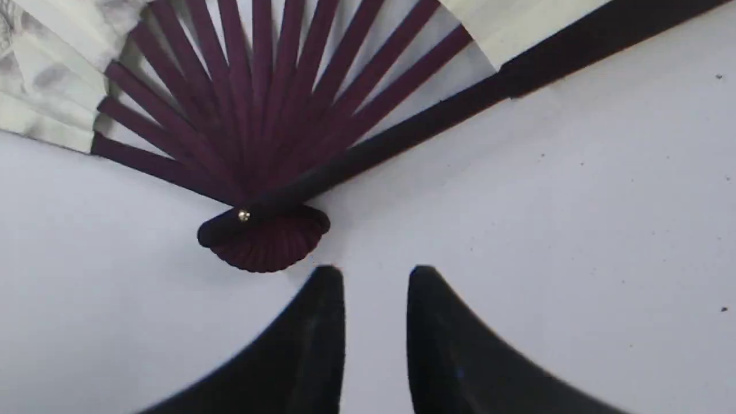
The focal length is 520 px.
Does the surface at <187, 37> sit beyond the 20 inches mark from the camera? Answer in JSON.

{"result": false}

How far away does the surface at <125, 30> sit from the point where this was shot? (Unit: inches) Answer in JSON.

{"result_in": 9.8}

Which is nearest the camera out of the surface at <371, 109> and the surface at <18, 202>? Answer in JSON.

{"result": "surface at <371, 109>"}

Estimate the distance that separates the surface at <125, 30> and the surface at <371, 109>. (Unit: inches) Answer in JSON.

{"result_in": 5.3}

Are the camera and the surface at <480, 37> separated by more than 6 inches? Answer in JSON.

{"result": true}

